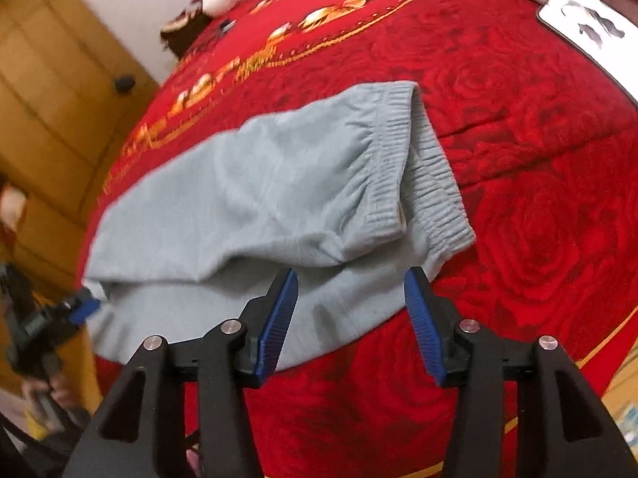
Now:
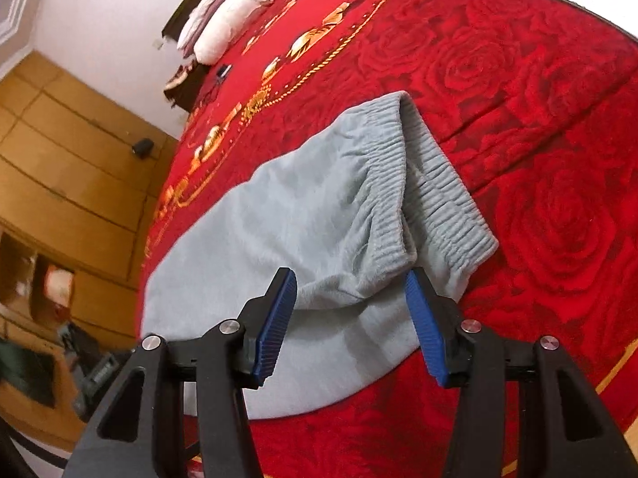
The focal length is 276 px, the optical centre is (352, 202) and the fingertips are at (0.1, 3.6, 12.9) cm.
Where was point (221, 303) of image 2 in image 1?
[180, 248]
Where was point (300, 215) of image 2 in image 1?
[287, 172]
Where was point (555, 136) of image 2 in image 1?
[542, 160]
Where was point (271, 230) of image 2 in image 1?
[251, 182]
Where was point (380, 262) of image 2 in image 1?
[371, 226]
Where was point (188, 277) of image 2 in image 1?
[148, 216]
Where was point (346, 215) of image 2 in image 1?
[338, 179]
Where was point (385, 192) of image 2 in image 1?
[386, 164]
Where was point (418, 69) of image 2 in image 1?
[431, 68]
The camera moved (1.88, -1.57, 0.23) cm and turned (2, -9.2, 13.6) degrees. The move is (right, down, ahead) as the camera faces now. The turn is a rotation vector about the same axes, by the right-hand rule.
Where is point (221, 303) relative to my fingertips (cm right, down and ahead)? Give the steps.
In image 1: (180, 248)
Lens distortion: too large to triangulate
Estimated depth ≈ 22.4 cm
Right of the camera ≈ -12.2 cm
Down from the camera ≈ 9.4 cm
From the fingertips = (right, down, depth) - fingertips = (-12.2, 9.4, 22.4) - (0.1, 3.6, 12.9) = (-12.3, 5.8, 9.5) cm
If I closed now, would that point be between the fingertips? no
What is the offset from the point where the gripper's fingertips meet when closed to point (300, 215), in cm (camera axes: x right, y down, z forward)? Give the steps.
In image 1: (287, 172)
Lens distortion: small
Corrected for the turn = (287, 172) rotated by (-2, 9.2, -13.6) degrees = (328, 193)
Shift in x = 328 - 300 = 28 px
Pixels from centre = 328 - 352 = -24 px
Depth = (focal length * move right - pixels from centre * move ahead) / shift = (276 * 1.88 - (-24) * 0.23) / 28 = (518.88 - (-5.52)) / 28 = 524.4 / 28 = 18.7 cm
Right of the camera = (x - centre x) * depth / focal length = (300 - 352) * 18.7 / 276 = -3.5 cm
Down from the camera = (y - centre y) * depth / focal length = (215 - 202) * 18.7 / 276 = 0.9 cm
From the fingertips = (right, down, depth) - fingertips = (-3.5, 0.9, 18.7) - (0.1, 3.6, 12.9) = (-3.6, -2.7, 5.8) cm
If I closed now, would that point be between the fingertips? no
